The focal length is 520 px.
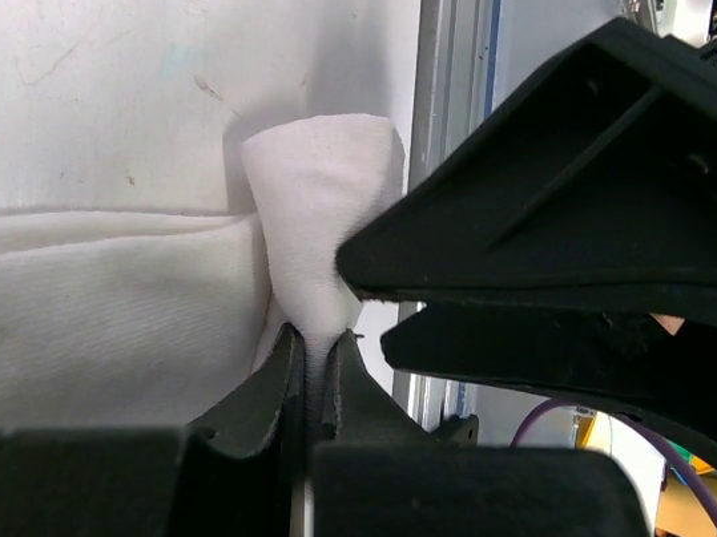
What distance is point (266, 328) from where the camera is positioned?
15.9 cm

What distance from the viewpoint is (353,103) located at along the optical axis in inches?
7.42

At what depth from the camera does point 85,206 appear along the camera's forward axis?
0.108 m

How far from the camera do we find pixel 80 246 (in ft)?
0.356

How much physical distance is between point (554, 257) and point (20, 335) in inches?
4.33

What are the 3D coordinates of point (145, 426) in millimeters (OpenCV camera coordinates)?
(-52, 39, 126)

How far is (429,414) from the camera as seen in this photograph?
0.909 feet

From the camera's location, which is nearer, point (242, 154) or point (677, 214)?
point (677, 214)

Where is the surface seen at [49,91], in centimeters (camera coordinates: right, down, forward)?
(-6.0, -3.5, 9.9)

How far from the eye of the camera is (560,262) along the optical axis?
11.0 cm

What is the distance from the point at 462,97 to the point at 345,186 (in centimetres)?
16.0

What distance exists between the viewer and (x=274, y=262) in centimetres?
13.8

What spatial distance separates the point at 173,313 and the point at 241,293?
2.4 cm

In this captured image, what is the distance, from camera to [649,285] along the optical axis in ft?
0.326

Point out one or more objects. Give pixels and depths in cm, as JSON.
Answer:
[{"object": "plain white sock", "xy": [83, 314], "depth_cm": 11.1}]

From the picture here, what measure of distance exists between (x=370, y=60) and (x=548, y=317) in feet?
0.368

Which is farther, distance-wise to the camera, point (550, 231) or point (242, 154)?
point (242, 154)
